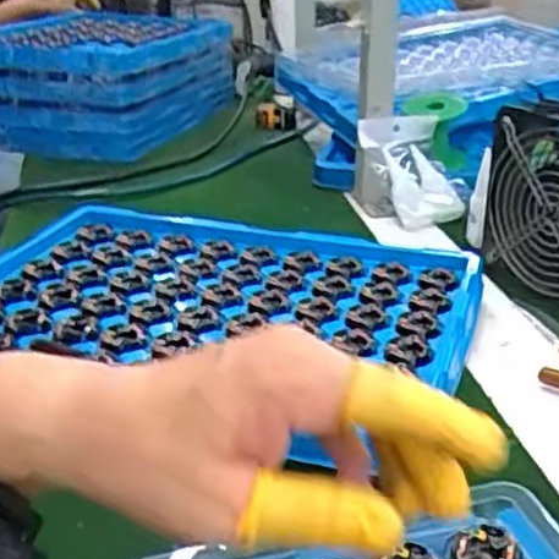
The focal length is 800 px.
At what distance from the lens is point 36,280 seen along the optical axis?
639 millimetres

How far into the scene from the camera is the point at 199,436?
9.46 inches

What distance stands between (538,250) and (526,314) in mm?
59

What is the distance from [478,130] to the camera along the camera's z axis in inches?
36.22

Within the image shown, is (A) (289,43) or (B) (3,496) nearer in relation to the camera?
(B) (3,496)

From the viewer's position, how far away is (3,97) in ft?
3.37

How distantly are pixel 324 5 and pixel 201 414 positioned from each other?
1584mm

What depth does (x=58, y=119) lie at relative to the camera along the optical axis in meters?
1.01

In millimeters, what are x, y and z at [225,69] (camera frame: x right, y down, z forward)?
(-80, -317, 1243)

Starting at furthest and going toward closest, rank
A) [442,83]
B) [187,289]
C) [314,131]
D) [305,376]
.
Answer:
[314,131]
[442,83]
[187,289]
[305,376]

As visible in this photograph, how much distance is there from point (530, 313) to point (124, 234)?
35.2 centimetres

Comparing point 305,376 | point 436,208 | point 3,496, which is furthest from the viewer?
point 436,208

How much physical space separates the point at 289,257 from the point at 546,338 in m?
0.22

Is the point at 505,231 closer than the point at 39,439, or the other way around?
the point at 39,439

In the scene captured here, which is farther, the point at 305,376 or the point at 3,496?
the point at 3,496

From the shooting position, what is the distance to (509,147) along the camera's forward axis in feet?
2.15

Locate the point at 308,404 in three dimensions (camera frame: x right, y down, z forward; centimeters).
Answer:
(0.9, 3.7, 23.9)

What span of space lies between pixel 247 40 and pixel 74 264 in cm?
78.0

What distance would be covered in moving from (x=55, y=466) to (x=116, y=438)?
2.4 centimetres

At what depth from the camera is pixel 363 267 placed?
2.126 feet

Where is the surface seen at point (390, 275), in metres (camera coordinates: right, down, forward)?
(0.089, -0.003, 0.636)

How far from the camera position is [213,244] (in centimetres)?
69.4

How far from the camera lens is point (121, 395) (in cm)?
25.9
